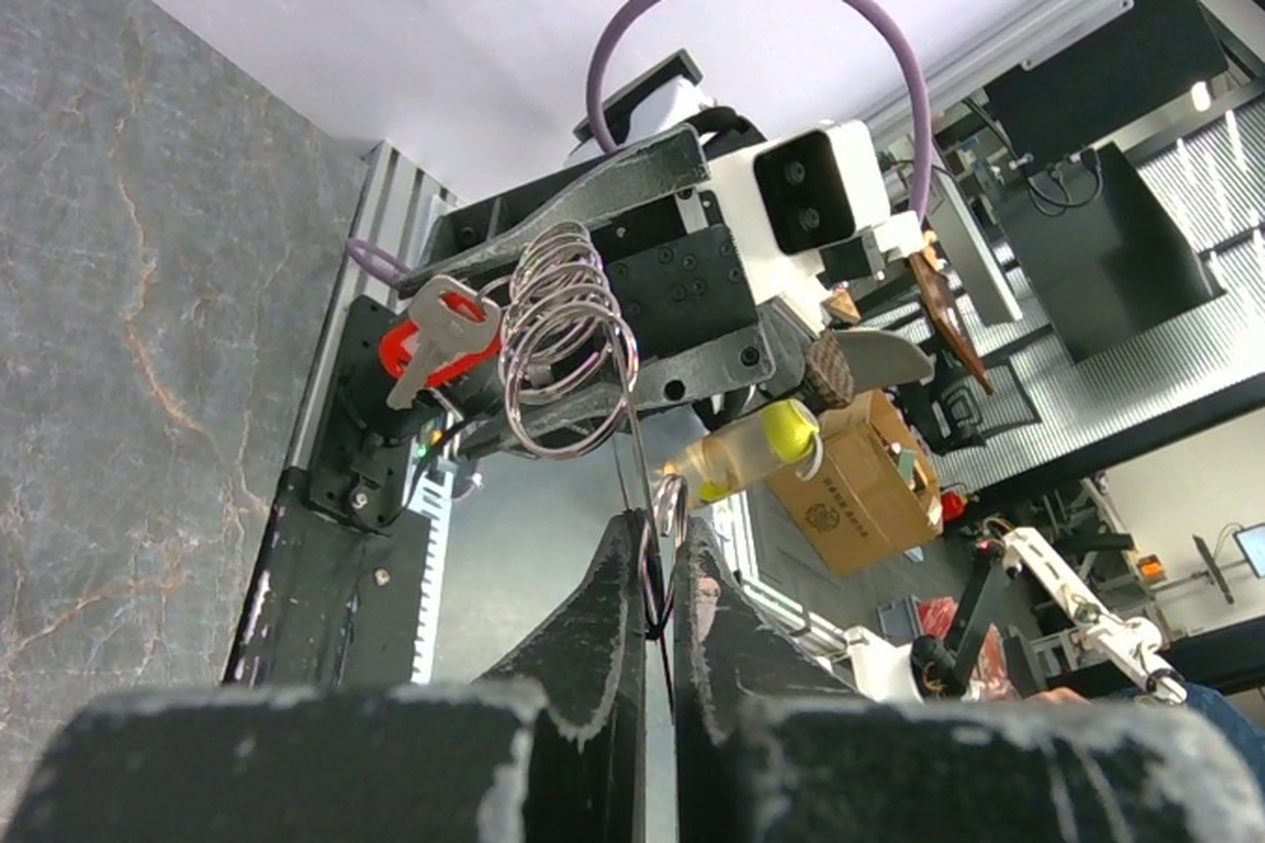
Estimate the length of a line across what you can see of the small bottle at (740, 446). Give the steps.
Physical size: about 6.7 cm
Opposite edges: (730, 425), (757, 480)
Apparent size = sqrt((757 - 730)^2 + (480 - 425)^2) = 61 px
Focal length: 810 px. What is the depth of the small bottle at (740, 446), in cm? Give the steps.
Distance = focal length * physical size / apparent size = 810 * 6.7 / 61 = 89.0 cm
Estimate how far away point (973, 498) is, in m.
4.143
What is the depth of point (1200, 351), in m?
3.762
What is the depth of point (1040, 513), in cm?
429.5
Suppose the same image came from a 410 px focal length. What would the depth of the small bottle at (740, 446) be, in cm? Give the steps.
Distance = focal length * physical size / apparent size = 410 * 6.7 / 61 = 45.0 cm
